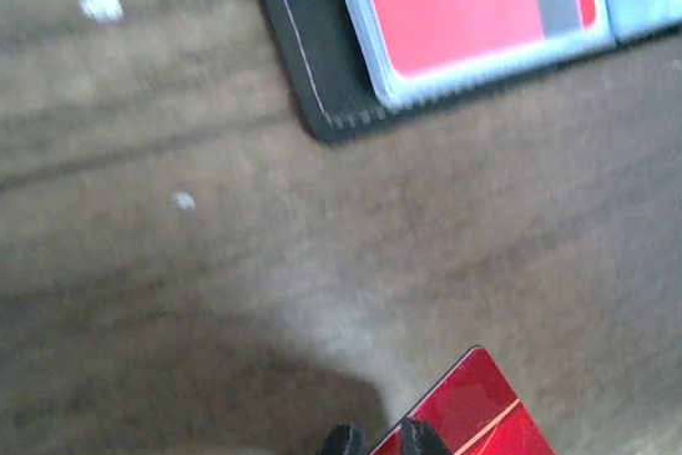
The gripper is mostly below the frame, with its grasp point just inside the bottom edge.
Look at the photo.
What about the red VIP card at [473, 409], within 4 cm of the jaw tips?
Answer: yes
